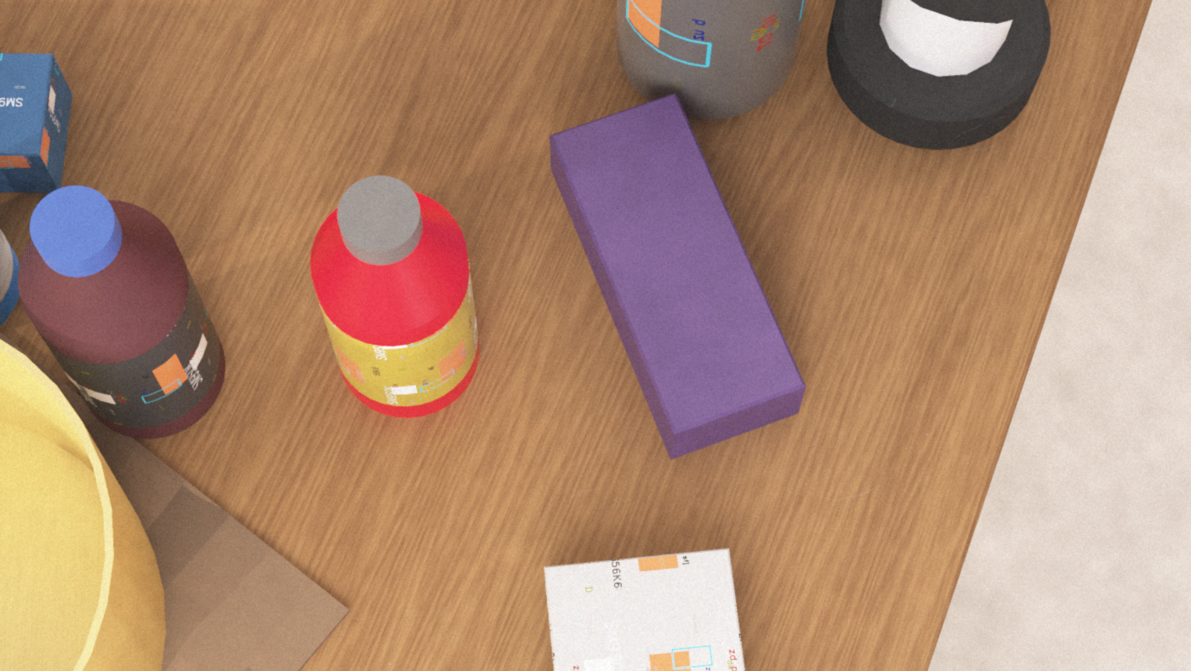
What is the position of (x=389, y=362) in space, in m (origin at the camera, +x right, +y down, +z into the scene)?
(-0.080, 0.010, 0.820)

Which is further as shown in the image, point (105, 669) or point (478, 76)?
point (478, 76)

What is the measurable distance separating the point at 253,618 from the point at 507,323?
163mm

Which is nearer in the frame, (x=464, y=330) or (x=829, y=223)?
(x=464, y=330)

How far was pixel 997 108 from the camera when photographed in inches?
35.44

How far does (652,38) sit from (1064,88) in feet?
0.642

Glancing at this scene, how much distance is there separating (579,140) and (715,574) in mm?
194

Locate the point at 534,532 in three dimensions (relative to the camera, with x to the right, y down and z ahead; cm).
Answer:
(-2.5, 8.1, 86.4)

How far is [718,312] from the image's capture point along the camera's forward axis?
0.861m

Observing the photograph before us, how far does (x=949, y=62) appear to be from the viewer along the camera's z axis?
891 mm

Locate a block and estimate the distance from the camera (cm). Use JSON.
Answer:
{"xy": [675, 276], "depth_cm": 86.7}

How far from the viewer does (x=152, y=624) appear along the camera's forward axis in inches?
32.17

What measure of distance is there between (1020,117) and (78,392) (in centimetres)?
42.3

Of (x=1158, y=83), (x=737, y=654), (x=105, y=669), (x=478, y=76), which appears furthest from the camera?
(x=1158, y=83)

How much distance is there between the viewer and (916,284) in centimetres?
90.5

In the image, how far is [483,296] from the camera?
35.51 inches

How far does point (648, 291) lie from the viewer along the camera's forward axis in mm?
865

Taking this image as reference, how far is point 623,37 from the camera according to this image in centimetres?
90.8
